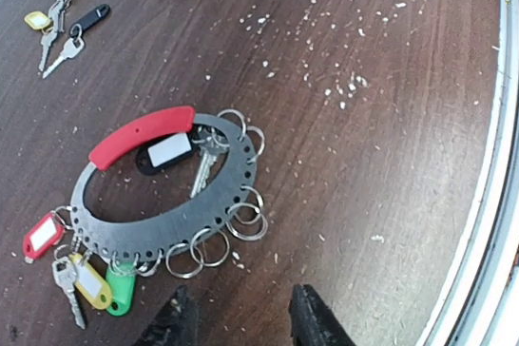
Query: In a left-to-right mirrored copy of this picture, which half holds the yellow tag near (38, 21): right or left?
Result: Right.
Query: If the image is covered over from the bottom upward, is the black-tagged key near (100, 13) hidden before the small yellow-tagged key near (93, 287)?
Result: No.
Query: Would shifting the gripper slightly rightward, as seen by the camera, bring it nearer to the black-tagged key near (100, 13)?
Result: No.
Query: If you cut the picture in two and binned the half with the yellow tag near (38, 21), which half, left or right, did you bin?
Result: Left.
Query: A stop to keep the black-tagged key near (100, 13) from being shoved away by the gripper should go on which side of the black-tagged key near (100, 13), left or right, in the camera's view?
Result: Left.
